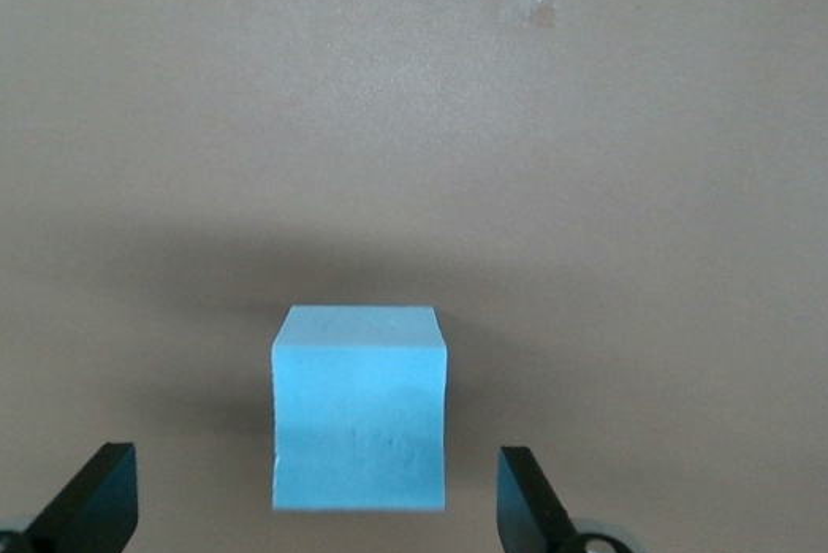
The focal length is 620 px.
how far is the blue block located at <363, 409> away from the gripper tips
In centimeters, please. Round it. 5
